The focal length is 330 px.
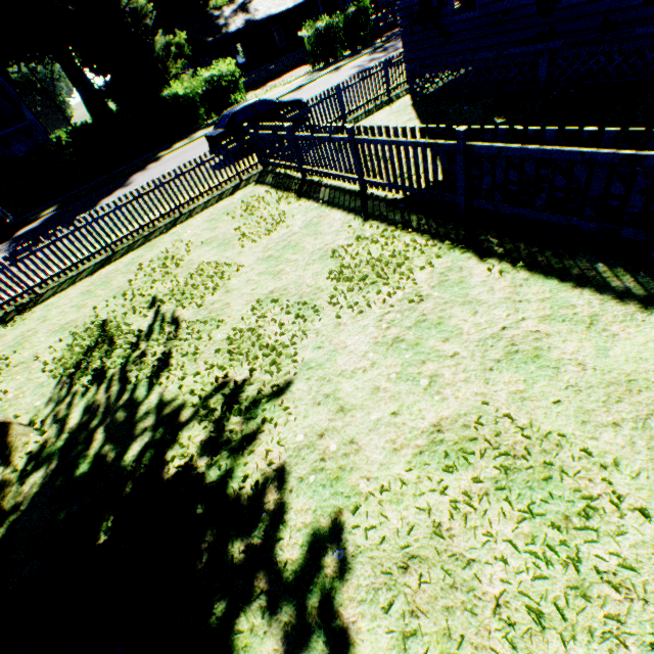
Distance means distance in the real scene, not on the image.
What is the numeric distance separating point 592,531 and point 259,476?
10.2 feet

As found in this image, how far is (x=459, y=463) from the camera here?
125 inches

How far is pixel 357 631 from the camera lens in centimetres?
260

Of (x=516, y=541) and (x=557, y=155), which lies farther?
(x=557, y=155)

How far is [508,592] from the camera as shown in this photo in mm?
2490

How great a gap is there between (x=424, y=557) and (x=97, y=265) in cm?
1178

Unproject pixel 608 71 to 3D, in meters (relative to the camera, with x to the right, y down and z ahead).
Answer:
(6.95, -6.32, 8.07)

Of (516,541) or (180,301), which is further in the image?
(180,301)

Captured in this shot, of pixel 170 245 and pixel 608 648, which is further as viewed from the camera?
pixel 170 245

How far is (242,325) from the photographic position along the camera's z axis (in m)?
5.86

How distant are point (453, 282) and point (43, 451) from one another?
22.7 ft

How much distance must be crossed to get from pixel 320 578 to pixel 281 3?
47.3 m

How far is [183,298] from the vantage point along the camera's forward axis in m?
7.11

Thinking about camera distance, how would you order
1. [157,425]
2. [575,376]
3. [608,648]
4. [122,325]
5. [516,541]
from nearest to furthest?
[608,648] < [516,541] < [575,376] < [157,425] < [122,325]

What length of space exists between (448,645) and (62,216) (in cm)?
2263

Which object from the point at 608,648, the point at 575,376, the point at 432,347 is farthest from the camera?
the point at 432,347

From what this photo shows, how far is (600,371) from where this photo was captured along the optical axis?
3424mm

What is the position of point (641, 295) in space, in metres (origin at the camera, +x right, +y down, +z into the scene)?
(3.74, -0.37, 3.89)

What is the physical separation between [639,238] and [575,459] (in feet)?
10.3

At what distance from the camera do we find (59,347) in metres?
7.33

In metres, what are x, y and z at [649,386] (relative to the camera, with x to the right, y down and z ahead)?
(3.14, 0.58, 3.18)

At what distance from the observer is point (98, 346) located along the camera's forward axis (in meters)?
6.73

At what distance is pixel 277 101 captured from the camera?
14.1 metres
